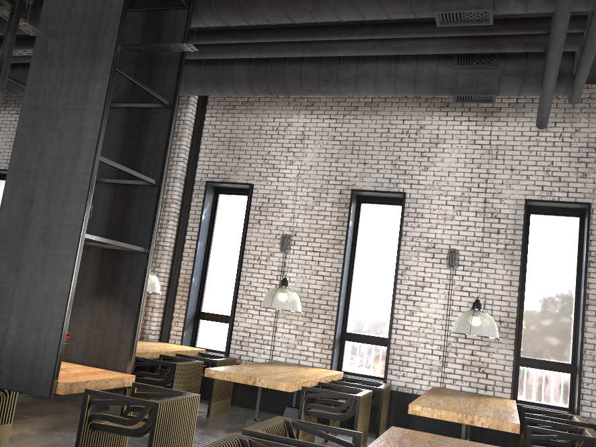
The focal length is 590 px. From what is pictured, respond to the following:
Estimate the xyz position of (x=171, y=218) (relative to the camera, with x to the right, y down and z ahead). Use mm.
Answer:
(-1995, -74, 9368)

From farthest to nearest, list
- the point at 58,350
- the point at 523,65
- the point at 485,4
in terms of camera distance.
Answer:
the point at 523,65
the point at 485,4
the point at 58,350

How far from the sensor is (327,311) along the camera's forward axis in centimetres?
856

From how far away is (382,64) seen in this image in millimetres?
7155

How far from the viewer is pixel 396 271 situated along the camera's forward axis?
828 centimetres

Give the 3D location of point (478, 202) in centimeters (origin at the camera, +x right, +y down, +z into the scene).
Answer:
(249, -29, 814)

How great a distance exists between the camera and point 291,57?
7.57 m

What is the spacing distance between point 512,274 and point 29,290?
5909mm

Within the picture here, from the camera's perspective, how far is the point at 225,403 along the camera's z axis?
8.13m

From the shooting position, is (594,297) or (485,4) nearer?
(485,4)

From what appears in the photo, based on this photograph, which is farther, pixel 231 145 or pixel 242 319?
pixel 231 145

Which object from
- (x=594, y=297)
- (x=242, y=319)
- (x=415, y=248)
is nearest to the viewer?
(x=594, y=297)

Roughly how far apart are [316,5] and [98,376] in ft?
12.6

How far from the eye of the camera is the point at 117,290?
18.0 ft

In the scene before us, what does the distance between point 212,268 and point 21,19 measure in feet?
19.8

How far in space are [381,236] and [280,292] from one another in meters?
2.31

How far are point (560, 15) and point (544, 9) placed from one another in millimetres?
146

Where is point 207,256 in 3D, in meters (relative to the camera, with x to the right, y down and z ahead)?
(-1.48, 0.54, 9.64)

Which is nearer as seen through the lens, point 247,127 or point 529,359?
point 529,359

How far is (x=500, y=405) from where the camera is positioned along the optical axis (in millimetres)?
6525

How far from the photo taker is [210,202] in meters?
9.66

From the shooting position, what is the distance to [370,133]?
8.84 m

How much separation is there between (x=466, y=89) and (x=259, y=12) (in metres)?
2.66
